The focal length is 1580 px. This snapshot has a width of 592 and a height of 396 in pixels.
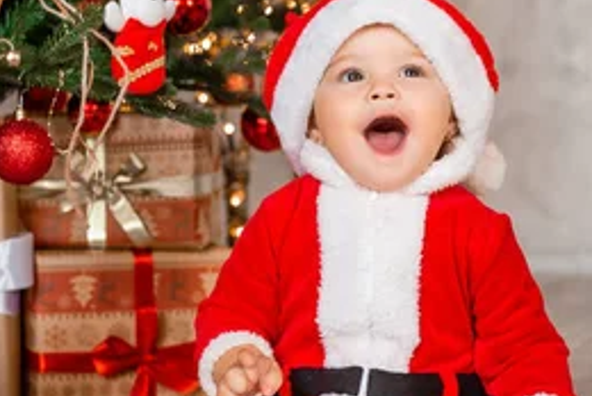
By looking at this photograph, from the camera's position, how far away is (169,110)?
1976 mm

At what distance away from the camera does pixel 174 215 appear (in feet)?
6.97

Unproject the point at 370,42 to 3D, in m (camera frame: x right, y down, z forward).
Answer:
(0.08, -0.17, 1.71)

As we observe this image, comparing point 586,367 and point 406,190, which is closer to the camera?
point 406,190

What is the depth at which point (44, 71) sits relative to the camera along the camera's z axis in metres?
1.82

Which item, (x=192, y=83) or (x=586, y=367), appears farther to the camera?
(x=586, y=367)

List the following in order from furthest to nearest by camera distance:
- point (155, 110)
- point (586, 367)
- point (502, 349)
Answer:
point (586, 367) > point (155, 110) > point (502, 349)

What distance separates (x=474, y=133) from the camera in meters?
1.71

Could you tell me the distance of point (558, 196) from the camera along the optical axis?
3.75 m

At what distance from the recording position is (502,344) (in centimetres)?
166

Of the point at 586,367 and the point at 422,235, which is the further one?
the point at 586,367

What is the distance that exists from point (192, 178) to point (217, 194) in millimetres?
112

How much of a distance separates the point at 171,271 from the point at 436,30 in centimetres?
58

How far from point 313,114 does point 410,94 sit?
135mm

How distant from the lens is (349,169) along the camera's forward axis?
1.71 m

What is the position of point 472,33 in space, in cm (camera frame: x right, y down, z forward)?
(19, -18, 174)

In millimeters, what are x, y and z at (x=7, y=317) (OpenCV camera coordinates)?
(-367, 153, 2040)

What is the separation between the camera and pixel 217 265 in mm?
2098

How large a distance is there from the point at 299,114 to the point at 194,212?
0.44m

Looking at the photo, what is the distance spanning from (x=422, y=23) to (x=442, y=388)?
1.28 feet

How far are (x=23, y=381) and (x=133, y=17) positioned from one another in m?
0.59

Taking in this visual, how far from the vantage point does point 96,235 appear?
2.09 m

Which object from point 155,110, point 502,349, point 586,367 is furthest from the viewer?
point 586,367
